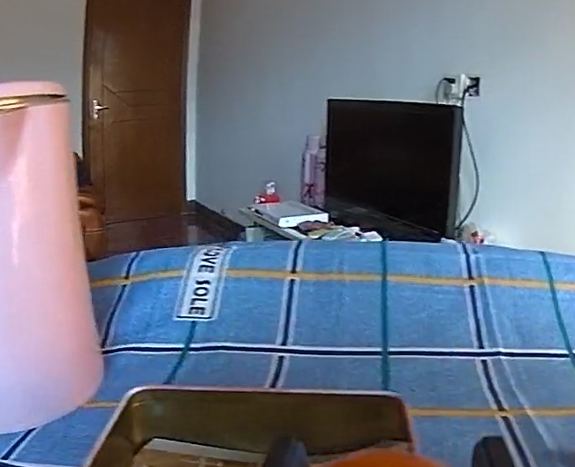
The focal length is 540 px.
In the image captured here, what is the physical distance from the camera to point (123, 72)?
13.599 feet

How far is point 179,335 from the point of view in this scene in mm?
429

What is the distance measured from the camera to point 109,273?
1.604ft

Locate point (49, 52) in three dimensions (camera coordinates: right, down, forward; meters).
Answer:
(-1.882, -1.441, 3.772)

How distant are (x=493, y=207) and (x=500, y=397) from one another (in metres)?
1.500

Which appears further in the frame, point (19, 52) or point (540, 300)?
point (19, 52)

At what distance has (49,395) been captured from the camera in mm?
323

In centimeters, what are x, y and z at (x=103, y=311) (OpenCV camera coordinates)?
(-16.4, 6.3, 45.6)

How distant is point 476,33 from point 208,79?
2.812 meters

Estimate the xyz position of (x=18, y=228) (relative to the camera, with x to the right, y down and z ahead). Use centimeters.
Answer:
(-16.6, -0.9, 30.3)

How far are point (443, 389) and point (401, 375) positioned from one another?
3.4 cm

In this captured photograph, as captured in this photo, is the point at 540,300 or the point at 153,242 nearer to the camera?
the point at 540,300

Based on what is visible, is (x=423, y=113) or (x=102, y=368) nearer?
(x=102, y=368)

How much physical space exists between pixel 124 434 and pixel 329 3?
2.610 m

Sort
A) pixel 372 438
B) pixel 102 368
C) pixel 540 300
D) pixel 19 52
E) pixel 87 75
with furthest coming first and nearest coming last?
pixel 87 75
pixel 19 52
pixel 540 300
pixel 102 368
pixel 372 438

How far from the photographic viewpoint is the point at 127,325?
44.1cm

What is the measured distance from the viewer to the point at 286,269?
0.471 meters

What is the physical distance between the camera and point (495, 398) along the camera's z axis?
0.340 metres

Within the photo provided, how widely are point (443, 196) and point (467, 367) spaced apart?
137.4cm

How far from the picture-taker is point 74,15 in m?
3.796

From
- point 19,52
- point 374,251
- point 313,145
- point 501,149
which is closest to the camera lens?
point 374,251

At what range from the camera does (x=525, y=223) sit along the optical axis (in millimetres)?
1603
